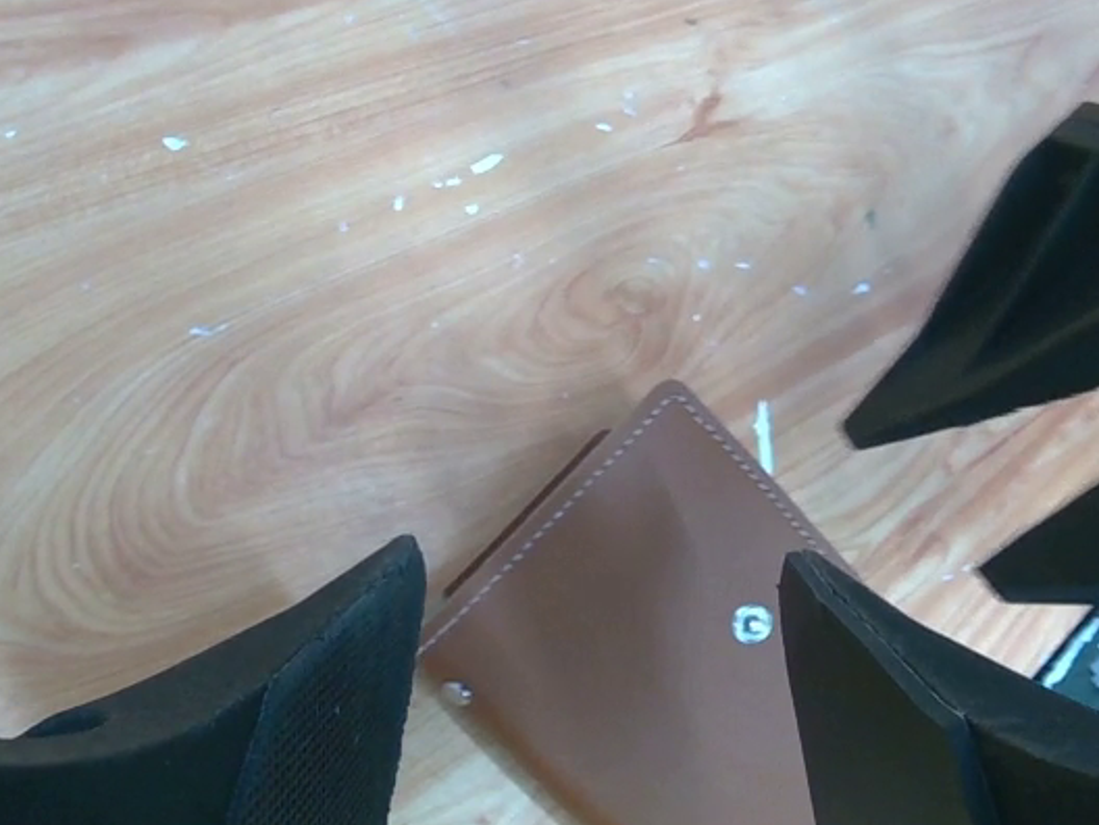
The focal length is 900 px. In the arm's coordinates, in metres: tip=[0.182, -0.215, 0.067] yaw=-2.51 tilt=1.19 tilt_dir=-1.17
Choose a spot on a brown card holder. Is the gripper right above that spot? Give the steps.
Brown card holder: at (600, 646)
Where the gripper would land: (515, 579)
Gap right in the image ≈ 0.019 m
Gap up in the image ≈ -0.013 m
Image right, in the arm's axes = (cos(yaw), sin(yaw)) = (cos(-2.51), sin(-2.51)) = (-0.807, -0.590)
Image up, in the arm's axes = (-sin(yaw), cos(yaw)) = (0.590, -0.807)
Move = gap right * image right + gap up * image up = 0.019 * (-0.807, -0.590) + (-0.013) * (0.590, -0.807) = (-0.023, -0.001) m
Target = tip + move = (0.182, -0.215) + (-0.023, -0.001) = (0.159, -0.216) m
Length of the move = sqrt((-0.023)^2 + (-0.001)^2) = 0.023 m
Lined up (within 0.02 m)? 0.023 >= 0.02, so no
